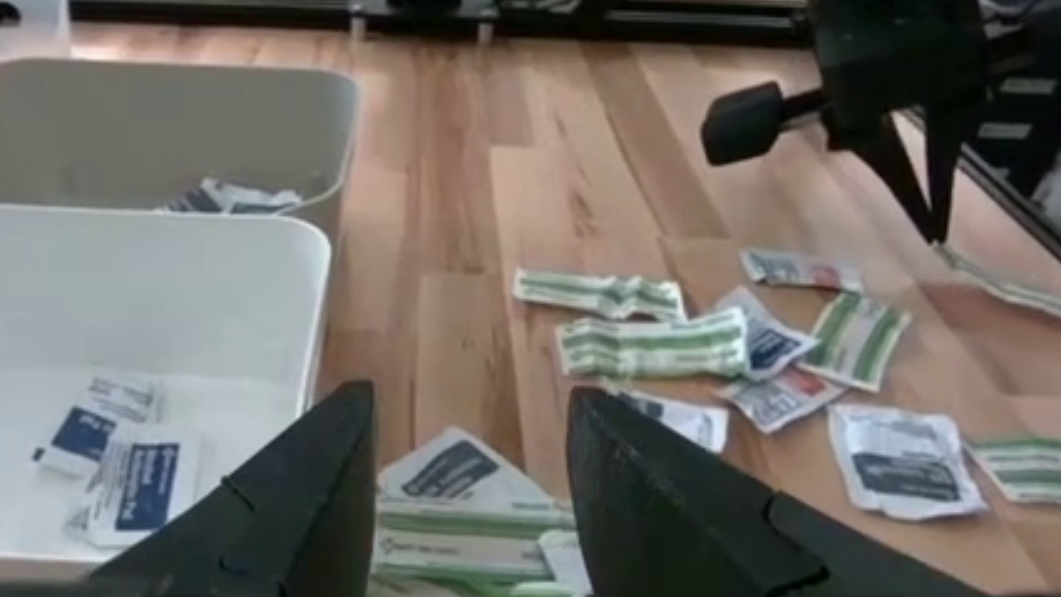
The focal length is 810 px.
Prompt: Tell me the width of the small packet near (895, 446) in the real world. (in cm) Digits only.
Response: 5.0

